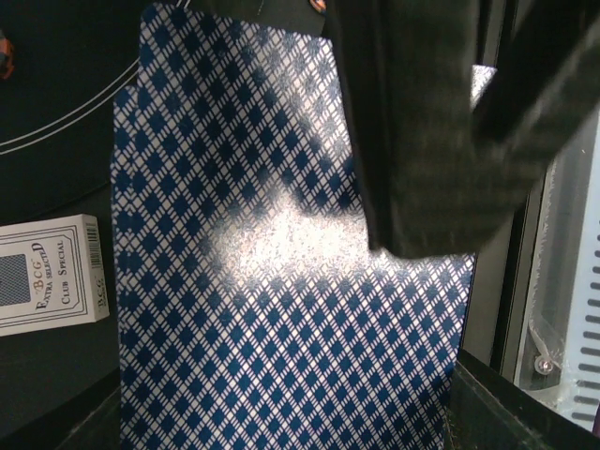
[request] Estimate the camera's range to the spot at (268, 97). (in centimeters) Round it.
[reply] 6 centimeters
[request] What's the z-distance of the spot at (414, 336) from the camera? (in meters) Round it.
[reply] 0.07 meters
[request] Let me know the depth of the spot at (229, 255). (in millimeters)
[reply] 61 millimeters
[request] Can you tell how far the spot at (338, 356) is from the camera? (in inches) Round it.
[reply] 3 inches
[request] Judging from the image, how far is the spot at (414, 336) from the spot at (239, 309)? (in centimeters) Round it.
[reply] 3 centimeters
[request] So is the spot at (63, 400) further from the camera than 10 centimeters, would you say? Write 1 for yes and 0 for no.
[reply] 1
